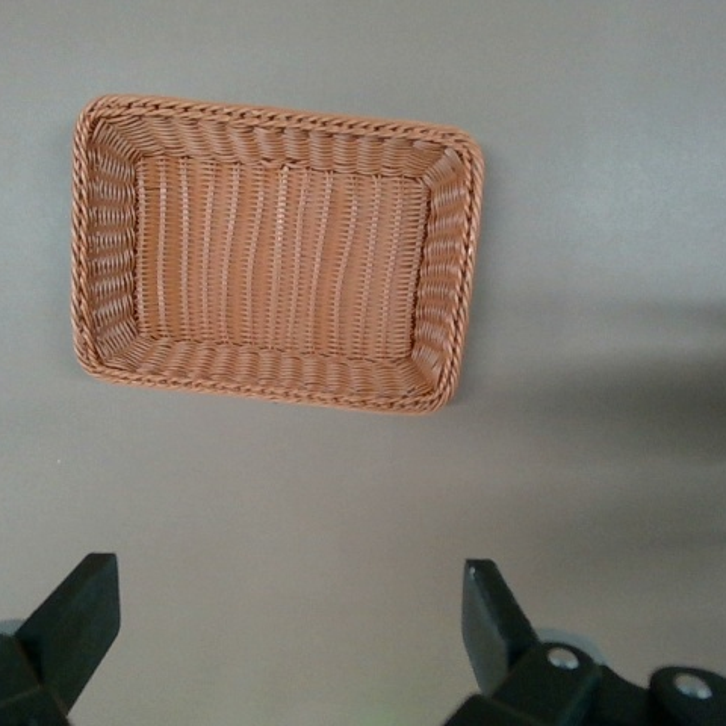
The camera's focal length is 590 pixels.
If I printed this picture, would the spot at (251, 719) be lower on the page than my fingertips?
yes
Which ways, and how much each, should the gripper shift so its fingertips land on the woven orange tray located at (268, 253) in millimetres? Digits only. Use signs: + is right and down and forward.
(-47, -138, +408)
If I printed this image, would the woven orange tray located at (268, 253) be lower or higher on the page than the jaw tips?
higher
